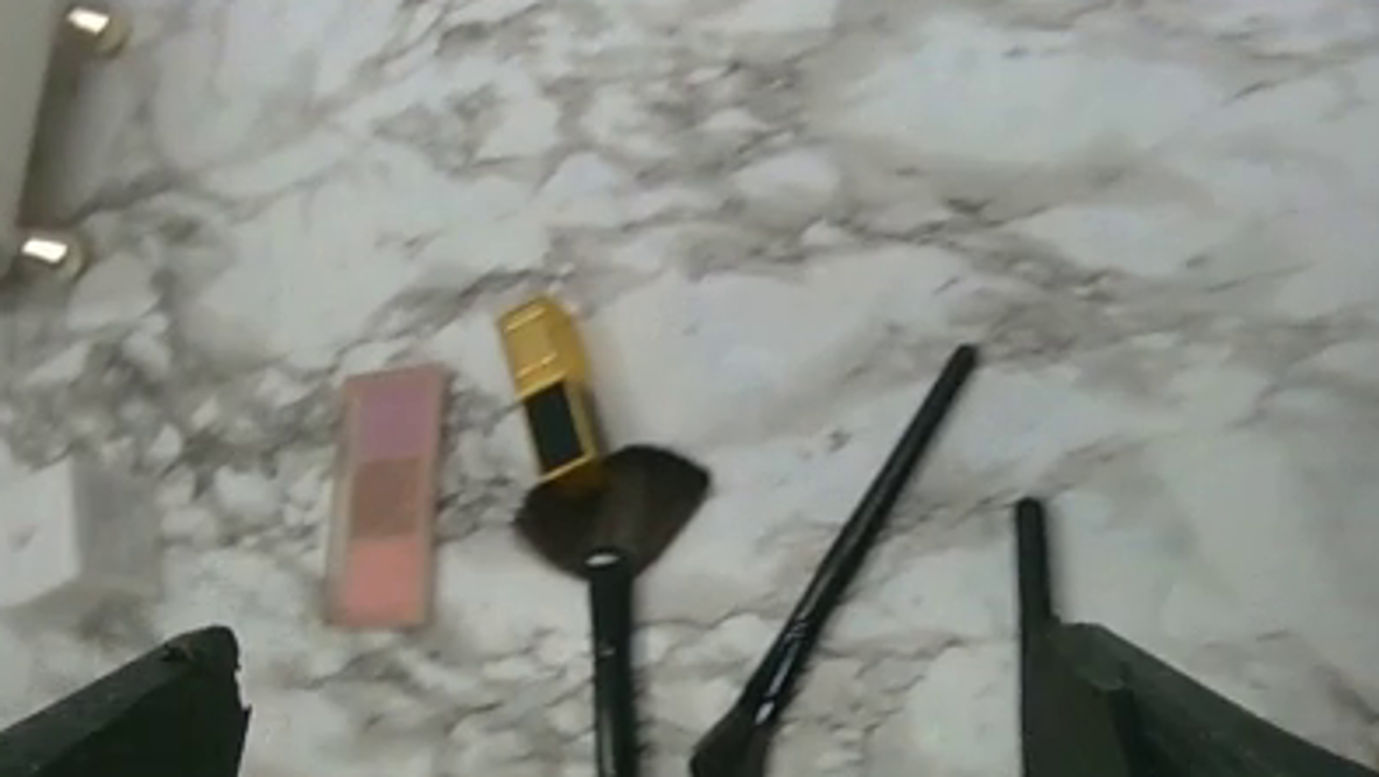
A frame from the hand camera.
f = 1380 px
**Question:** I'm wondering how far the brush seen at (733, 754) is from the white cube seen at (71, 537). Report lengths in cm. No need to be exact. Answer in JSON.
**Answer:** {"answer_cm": 29}

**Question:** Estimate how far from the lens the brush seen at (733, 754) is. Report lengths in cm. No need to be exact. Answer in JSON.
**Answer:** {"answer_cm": 46}

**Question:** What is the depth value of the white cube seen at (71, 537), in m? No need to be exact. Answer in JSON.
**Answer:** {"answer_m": 0.56}

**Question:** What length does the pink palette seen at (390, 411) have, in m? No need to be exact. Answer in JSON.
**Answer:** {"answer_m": 0.10}

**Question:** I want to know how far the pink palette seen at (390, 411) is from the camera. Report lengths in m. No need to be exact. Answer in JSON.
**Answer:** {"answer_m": 0.56}

